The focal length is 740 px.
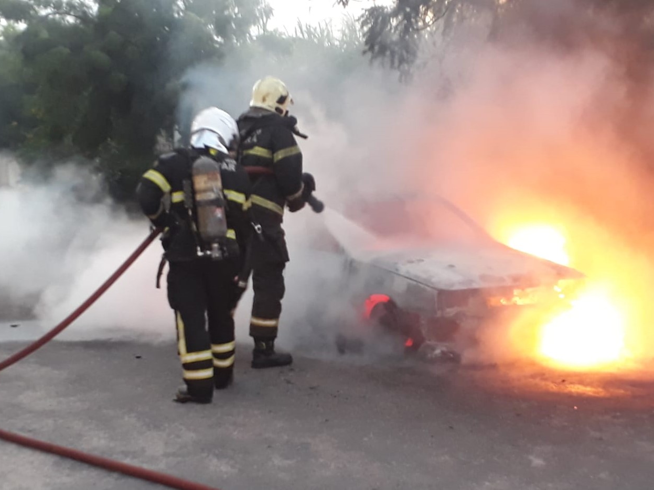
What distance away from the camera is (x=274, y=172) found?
5302 mm

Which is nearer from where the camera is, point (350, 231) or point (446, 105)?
point (350, 231)

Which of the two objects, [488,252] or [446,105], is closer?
[488,252]

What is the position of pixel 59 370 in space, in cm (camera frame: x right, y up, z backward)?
(-192, -90, -528)

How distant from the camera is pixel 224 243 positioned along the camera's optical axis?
4.44 m

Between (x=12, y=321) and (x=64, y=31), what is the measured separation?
7.74 m

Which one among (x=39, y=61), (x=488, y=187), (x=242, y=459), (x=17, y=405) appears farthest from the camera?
(x=39, y=61)

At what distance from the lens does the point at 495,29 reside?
843 cm

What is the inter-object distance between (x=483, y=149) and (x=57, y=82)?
8.12m

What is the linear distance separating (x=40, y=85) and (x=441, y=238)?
31.8 feet

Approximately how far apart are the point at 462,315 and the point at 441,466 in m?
1.60

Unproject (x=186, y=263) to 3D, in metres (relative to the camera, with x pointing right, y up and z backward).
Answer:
(-0.86, -0.11, -4.50)

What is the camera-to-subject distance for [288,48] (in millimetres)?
12525

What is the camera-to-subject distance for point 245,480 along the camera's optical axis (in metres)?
3.48

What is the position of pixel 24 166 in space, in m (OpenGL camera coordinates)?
(-6.62, 1.71, -16.13)

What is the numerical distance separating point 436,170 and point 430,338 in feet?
11.0

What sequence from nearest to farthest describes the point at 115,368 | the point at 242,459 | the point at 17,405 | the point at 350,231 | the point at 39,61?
the point at 242,459 → the point at 17,405 → the point at 115,368 → the point at 350,231 → the point at 39,61

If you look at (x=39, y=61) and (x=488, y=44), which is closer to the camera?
(x=488, y=44)

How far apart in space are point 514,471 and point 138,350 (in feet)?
10.9

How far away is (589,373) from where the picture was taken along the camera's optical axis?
5.27 metres

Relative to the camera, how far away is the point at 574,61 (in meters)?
8.05

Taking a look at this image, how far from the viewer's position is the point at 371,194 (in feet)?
22.4

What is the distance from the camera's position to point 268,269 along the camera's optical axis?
5.38m
